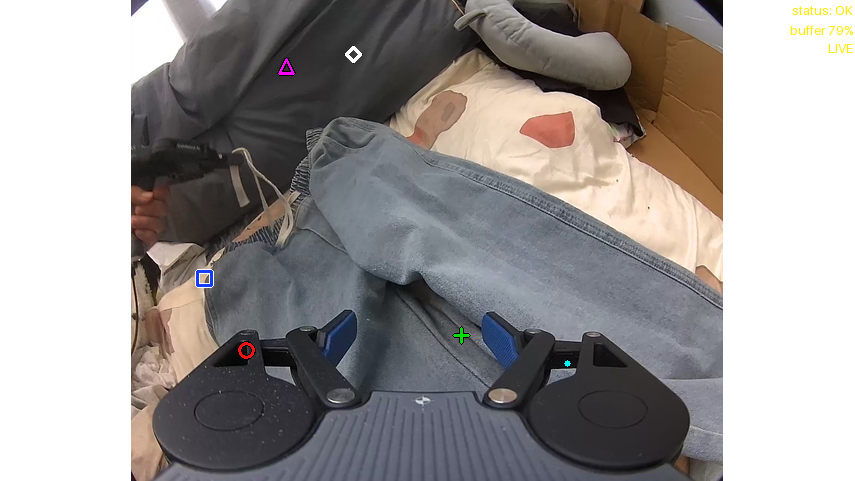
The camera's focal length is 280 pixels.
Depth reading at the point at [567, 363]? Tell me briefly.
3.2 in.
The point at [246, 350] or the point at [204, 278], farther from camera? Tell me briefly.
The point at [204, 278], by depth.
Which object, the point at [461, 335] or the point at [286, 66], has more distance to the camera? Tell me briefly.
The point at [286, 66] is the more distant one.
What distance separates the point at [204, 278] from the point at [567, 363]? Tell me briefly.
Around 22.3 in, point to point.
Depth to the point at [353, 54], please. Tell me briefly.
Close to 13.6 in.
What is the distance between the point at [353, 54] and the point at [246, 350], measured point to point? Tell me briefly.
approx 17.4 in
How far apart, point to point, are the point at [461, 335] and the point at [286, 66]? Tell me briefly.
Close to 18.1 in.
